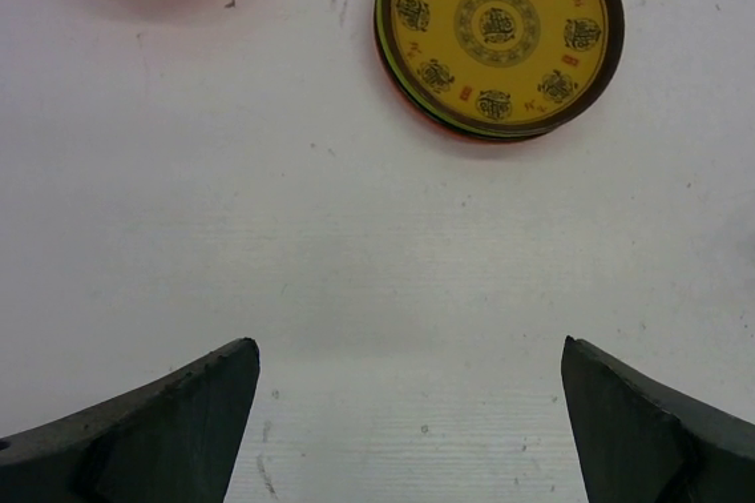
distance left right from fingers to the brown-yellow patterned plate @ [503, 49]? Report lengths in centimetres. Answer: right: 5.4cm
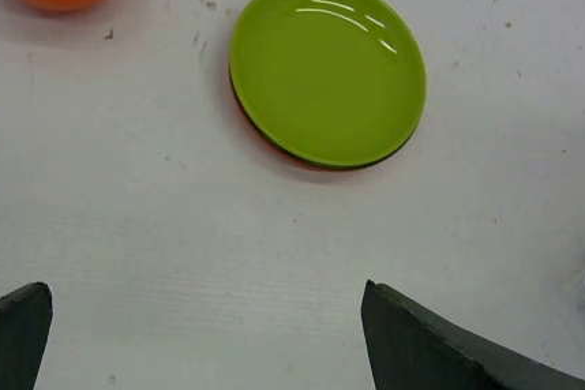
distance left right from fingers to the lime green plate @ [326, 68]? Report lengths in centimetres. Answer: right: 8.3cm
